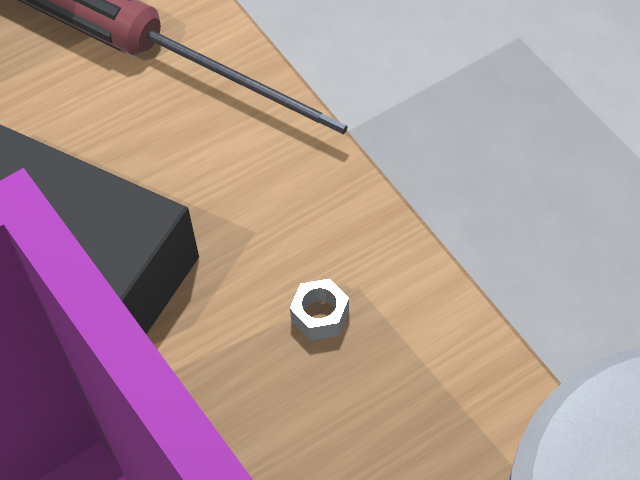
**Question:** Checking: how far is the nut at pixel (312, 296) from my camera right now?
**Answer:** Approx. 40.5cm.

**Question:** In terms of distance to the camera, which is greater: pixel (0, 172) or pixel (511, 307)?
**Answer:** Pixel (511, 307).

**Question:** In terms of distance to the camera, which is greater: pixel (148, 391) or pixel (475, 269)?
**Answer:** Pixel (475, 269).

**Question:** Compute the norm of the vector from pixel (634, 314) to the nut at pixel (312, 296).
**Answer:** Approx. 94.0cm.

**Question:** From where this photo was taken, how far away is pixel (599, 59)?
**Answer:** Approx. 146.6cm.

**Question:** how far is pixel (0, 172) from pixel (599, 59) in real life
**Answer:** Approx. 115.7cm.

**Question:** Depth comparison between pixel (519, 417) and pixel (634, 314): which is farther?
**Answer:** Pixel (634, 314).

